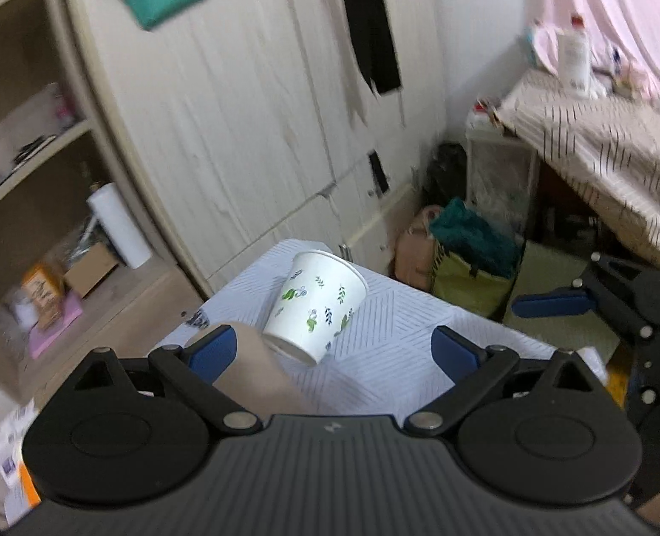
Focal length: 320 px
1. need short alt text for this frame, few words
Gripper facing a leaf-patterned cup in a cluttered room
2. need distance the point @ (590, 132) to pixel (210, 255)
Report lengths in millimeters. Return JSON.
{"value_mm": 709}
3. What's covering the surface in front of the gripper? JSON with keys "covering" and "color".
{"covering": "patterned cloth", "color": "pale bluish white"}
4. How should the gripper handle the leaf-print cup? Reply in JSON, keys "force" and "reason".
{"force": "light", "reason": "it looks like thin paper and could crush if squeezed hard"}
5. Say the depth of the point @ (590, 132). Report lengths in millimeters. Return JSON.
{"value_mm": 346}
